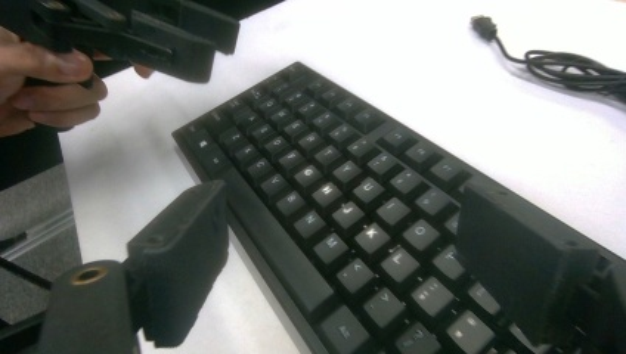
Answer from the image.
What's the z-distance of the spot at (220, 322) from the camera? Approx. 16.7 centimeters.
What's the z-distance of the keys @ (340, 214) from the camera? Approx. 17.2 centimeters.
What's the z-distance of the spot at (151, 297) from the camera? Approx. 6.5 centimeters.
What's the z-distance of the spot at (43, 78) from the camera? Approx. 18.9 centimeters.
